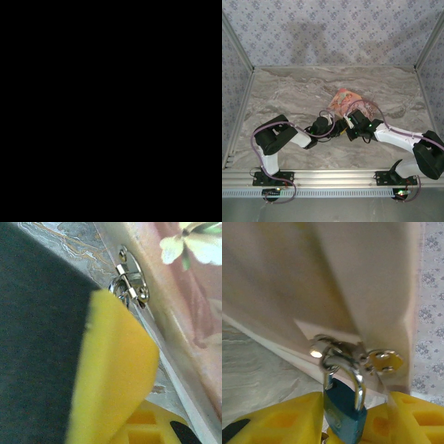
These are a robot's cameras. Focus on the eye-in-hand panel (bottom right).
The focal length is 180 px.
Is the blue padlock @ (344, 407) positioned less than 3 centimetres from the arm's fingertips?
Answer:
yep
